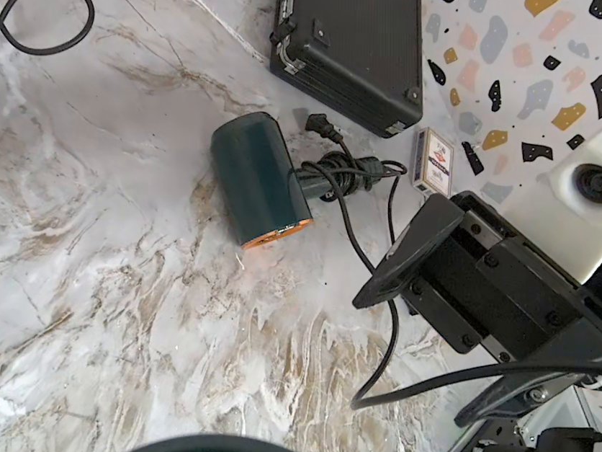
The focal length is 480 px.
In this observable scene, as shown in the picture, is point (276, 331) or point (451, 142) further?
point (451, 142)

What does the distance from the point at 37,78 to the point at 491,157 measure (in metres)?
0.72

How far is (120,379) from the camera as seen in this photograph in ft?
1.25

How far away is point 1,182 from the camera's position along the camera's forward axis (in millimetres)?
355

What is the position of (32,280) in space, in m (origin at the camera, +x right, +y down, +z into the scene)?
(-0.216, 0.041, 0.352)

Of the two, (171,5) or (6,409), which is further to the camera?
(171,5)

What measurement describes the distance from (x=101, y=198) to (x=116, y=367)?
13.9cm

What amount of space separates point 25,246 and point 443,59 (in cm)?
73.8

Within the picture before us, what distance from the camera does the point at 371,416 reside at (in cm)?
56.5

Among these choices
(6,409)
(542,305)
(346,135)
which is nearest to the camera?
(542,305)

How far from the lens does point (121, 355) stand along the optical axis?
1.269 ft

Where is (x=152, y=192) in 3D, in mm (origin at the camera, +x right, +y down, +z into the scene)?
(-144, -29, 446)

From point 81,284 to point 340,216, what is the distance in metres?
0.33

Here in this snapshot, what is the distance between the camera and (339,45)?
58.8 centimetres

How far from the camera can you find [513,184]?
2.861 feet

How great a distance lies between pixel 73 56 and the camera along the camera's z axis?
425 millimetres

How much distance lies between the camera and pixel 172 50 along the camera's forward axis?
0.51 meters

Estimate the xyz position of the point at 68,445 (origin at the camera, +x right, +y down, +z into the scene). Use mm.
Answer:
(-181, 159, 341)

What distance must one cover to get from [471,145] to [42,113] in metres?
0.71

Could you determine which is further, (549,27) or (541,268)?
(549,27)

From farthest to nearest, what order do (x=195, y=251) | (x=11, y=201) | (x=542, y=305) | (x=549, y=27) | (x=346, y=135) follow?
(x=549, y=27)
(x=346, y=135)
(x=195, y=251)
(x=11, y=201)
(x=542, y=305)

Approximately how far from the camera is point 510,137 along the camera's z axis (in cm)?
85.5

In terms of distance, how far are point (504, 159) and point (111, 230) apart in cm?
67.6
